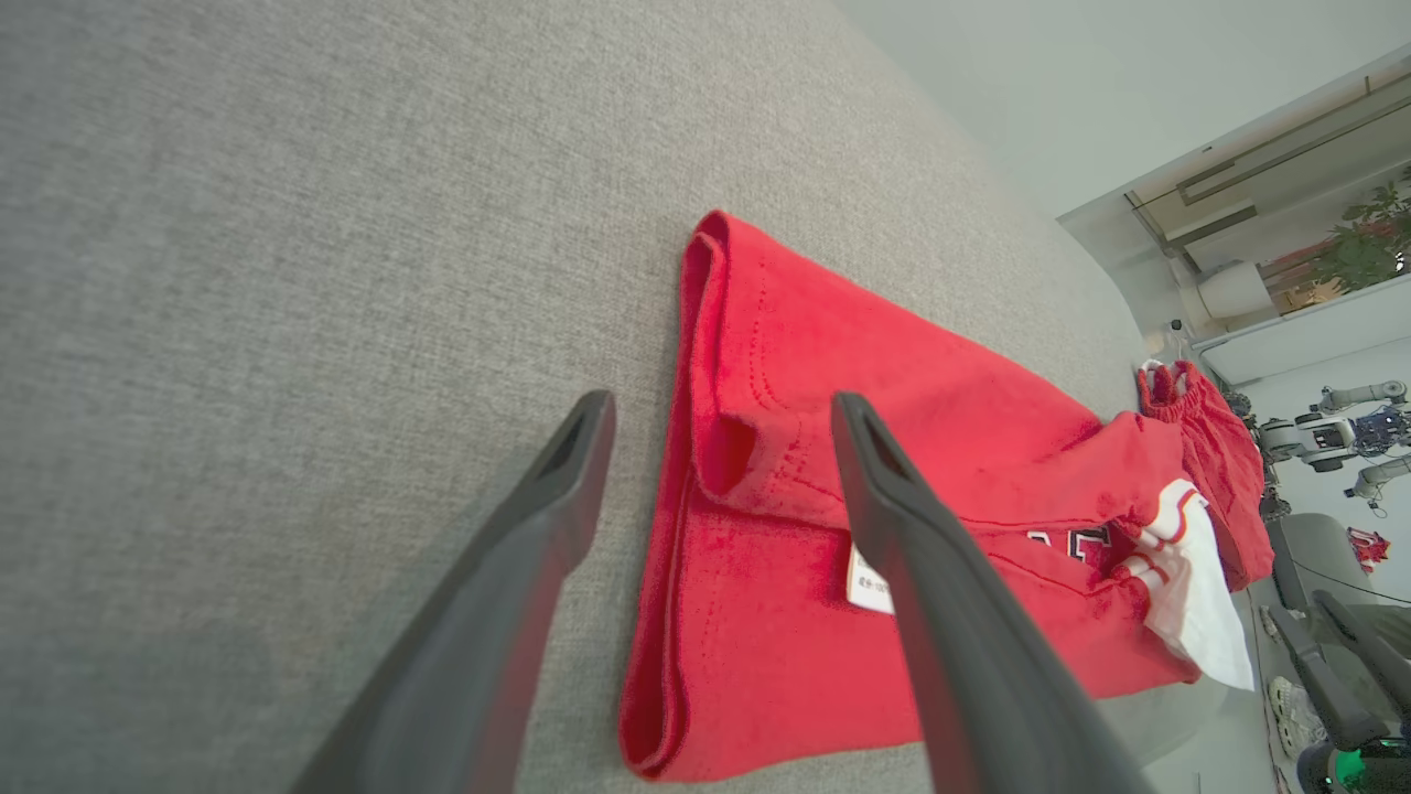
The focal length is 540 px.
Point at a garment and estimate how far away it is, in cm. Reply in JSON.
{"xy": [1183, 400], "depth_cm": 42.4}
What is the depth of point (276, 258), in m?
0.100
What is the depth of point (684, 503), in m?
0.134
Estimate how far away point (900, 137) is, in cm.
29.1
